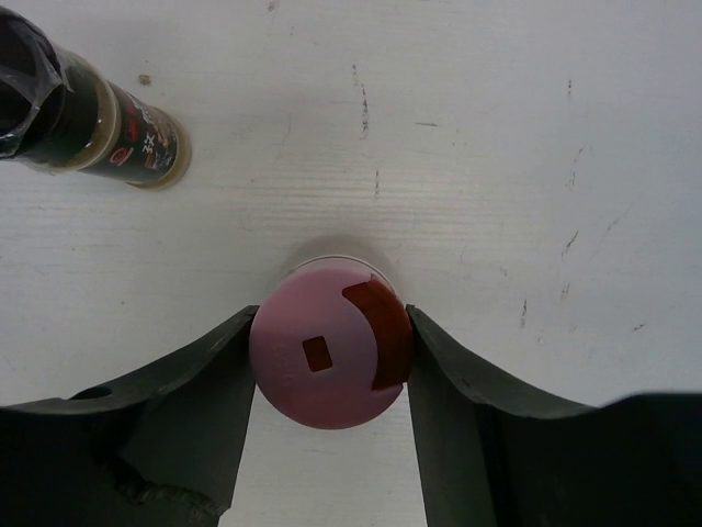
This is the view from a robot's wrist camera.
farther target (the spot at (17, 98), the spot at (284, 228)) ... The spot at (284, 228).
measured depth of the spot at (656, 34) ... 8.5 in.
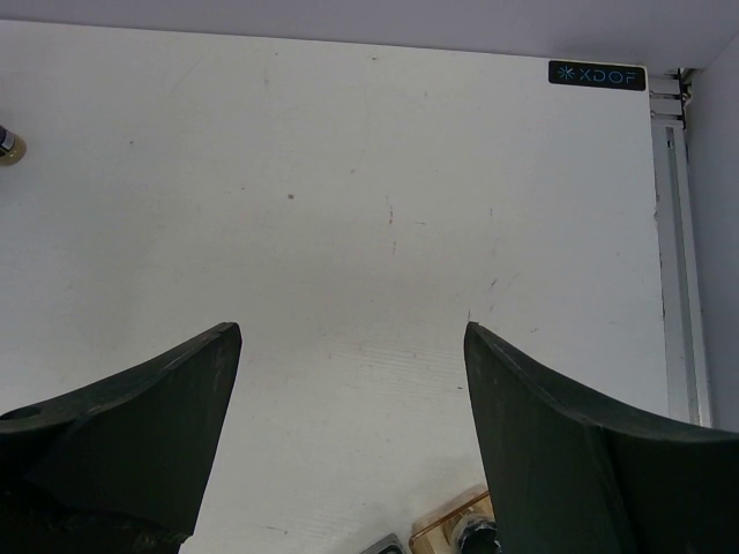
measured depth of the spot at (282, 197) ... 19.6 in.
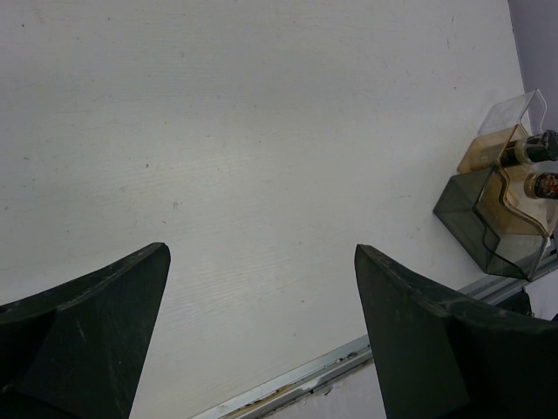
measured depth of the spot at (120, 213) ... 12.2 in.
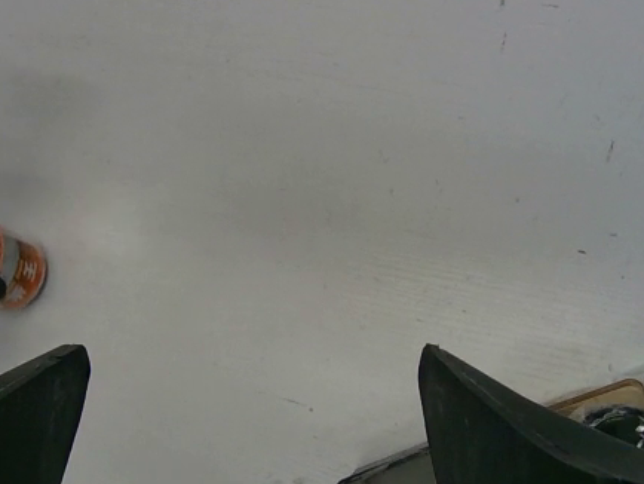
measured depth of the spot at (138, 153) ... 17.6 in.
